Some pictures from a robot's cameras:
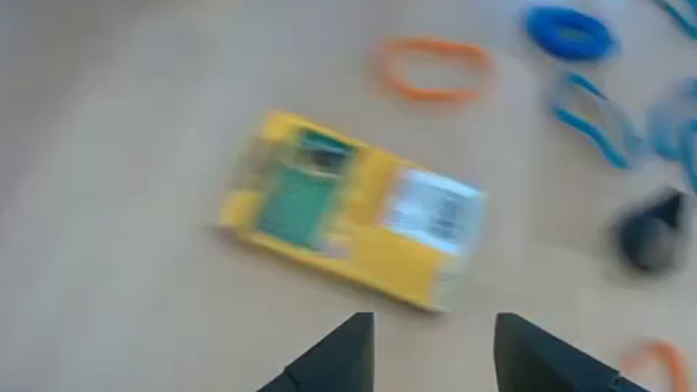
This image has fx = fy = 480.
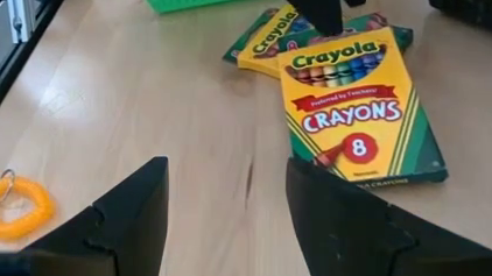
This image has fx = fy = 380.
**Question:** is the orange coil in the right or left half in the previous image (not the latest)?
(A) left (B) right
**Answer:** B

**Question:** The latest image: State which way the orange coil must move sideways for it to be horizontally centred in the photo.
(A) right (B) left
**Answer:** A

